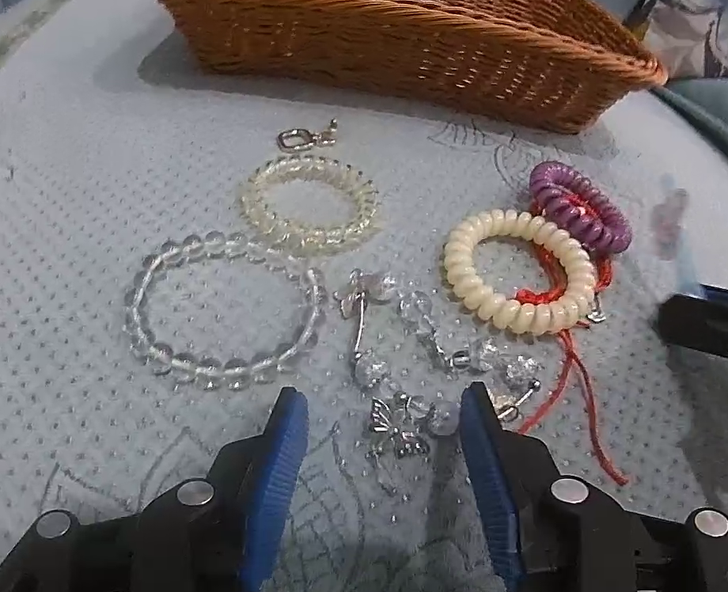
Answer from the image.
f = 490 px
1. the depth at pixel (259, 366)?
A) 0.60 m B) 0.28 m C) 0.13 m
C) 0.13 m
2. Determine whether pixel (25, 315) is positioned at a distance of less than 0.3 m from the camera.
A) Yes B) No
A) Yes
3. Let me know whether pixel (464, 192) is farther from the camera than 0.43 m.
A) Yes B) No
B) No
4. Which of these two is further from the camera: pixel (516, 152), pixel (704, 404)?
A) pixel (704, 404) B) pixel (516, 152)
B) pixel (516, 152)
5. Is distance camera to pixel (46, 529) smaller than 0.1 m?
A) No B) Yes
B) Yes
